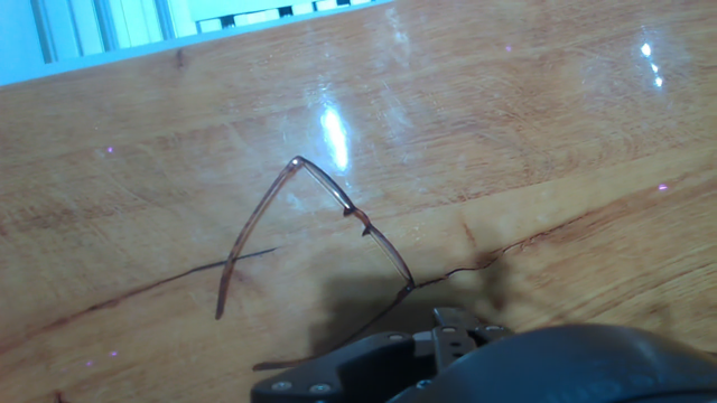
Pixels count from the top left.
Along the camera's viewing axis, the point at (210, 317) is 38.9 centimeters out.
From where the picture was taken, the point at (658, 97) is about 41.1 centimeters away.
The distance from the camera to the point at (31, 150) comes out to 38.1 centimeters.
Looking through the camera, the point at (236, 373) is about 39.1 centimeters away.
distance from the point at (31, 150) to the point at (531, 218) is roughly 38.6 centimeters
